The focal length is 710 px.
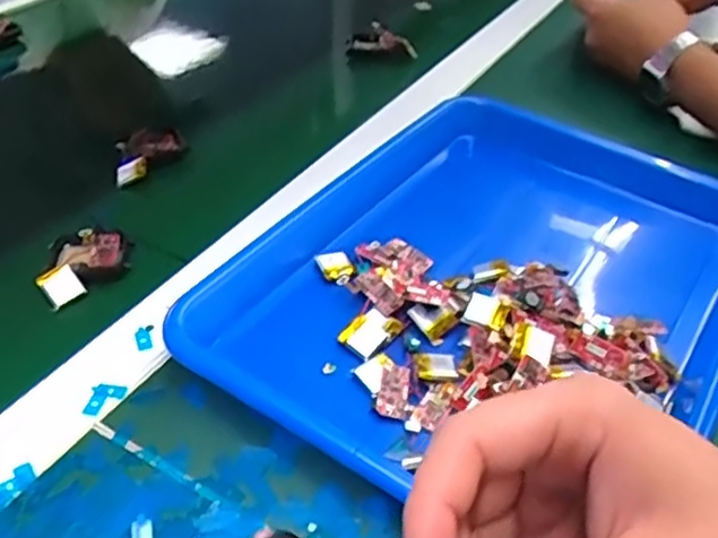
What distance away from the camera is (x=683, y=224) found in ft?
1.602

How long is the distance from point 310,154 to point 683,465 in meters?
1.330

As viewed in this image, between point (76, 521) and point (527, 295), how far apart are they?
242 mm

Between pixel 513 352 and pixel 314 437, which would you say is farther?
pixel 513 352

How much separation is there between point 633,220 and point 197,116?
0.976 m

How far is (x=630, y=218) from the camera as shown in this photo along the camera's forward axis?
1.672ft

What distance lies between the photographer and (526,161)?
53.3cm

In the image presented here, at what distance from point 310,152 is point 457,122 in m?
0.962

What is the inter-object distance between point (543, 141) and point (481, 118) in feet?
0.162

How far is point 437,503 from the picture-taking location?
19.1 centimetres

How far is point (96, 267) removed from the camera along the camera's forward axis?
40.8 cm

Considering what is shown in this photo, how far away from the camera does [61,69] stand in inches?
46.94

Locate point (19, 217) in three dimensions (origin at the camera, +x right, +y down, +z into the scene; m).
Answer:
(-0.637, -0.097, 1.342)

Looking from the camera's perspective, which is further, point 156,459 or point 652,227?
point 652,227

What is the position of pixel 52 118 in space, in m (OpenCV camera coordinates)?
(-0.532, -0.262, 1.240)

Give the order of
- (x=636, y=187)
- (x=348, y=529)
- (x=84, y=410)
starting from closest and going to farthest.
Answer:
(x=348, y=529), (x=84, y=410), (x=636, y=187)

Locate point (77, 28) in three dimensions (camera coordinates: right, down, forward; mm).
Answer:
(-462, -394, 1171)

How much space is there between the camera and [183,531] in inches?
11.83

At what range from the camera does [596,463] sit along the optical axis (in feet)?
0.647

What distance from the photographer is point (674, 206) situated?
1.588 feet

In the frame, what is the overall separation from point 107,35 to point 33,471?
1041 millimetres

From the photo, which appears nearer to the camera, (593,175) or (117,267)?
(117,267)

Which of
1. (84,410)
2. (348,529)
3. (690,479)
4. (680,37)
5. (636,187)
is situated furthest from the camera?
(680,37)
